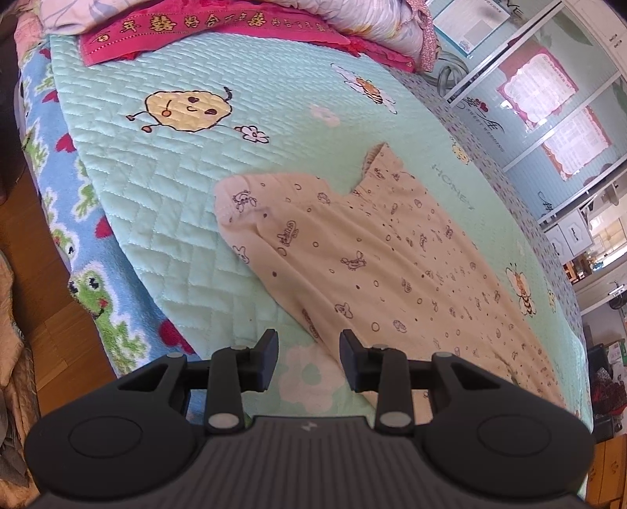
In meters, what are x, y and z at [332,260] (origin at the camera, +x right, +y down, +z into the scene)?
(0.018, -0.005, 0.224)

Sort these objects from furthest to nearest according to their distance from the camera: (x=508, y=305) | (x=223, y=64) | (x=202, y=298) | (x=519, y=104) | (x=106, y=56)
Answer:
1. (x=519, y=104)
2. (x=508, y=305)
3. (x=223, y=64)
4. (x=106, y=56)
5. (x=202, y=298)

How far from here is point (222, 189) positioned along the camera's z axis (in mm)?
198

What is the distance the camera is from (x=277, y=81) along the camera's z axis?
1.188 ft

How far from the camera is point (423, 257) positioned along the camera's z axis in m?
0.322

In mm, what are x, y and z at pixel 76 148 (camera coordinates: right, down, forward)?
(-178, -91, 156)

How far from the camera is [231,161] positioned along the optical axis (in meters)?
0.231

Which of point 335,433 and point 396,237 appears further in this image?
point 396,237

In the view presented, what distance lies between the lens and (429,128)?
2.193 ft

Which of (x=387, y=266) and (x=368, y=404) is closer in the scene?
(x=368, y=404)

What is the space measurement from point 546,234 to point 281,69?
99.10 inches

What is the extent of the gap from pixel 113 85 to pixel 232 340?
269 mm

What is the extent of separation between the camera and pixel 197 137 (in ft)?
0.729

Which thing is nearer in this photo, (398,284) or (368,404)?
(368,404)

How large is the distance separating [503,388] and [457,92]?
99.33 inches

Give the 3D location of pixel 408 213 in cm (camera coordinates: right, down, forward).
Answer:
(12.6, -6.7, 35.0)

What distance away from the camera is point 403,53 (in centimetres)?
98.8

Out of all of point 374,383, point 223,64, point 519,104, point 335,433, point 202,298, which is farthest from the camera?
point 519,104

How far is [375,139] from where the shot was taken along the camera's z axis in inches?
16.54

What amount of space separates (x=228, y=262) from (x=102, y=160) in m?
0.124

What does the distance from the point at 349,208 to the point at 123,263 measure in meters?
0.184

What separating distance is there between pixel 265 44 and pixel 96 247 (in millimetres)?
476

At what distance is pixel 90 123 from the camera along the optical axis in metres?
0.168
